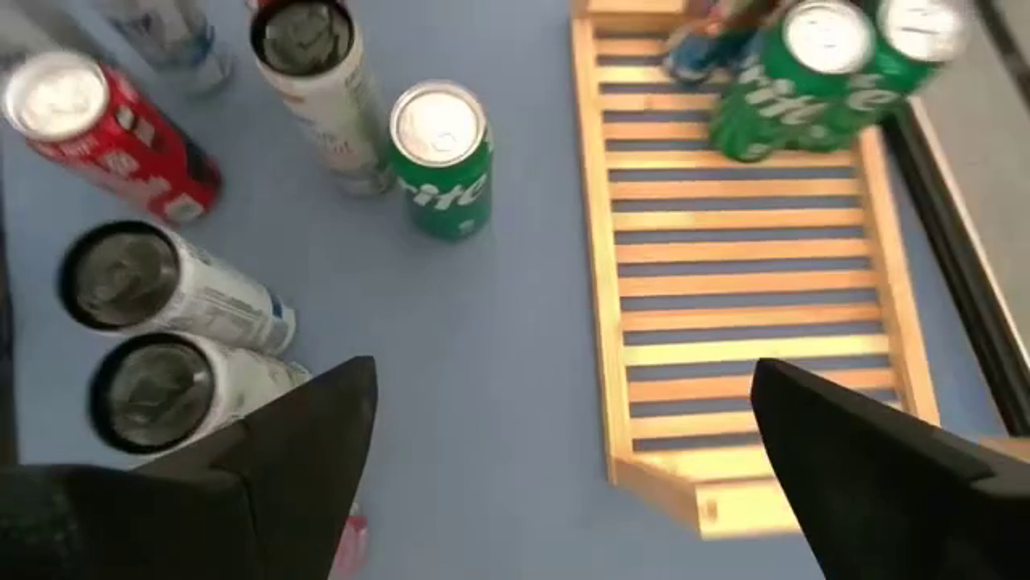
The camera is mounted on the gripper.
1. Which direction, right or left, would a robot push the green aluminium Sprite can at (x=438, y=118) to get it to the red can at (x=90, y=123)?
left
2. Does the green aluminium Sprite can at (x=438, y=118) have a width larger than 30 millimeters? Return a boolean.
True
